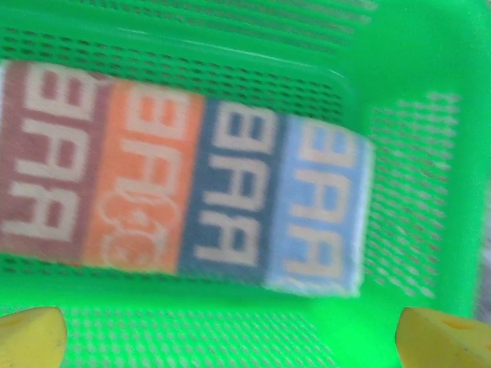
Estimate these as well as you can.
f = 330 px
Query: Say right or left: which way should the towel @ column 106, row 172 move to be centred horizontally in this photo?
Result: Right.
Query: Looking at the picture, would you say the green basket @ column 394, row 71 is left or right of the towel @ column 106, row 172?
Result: Right.
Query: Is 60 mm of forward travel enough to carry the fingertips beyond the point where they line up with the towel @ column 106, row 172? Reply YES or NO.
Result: NO.
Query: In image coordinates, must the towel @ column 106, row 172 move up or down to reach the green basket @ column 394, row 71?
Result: Up.
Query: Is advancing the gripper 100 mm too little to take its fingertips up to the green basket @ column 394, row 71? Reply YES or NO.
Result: YES.
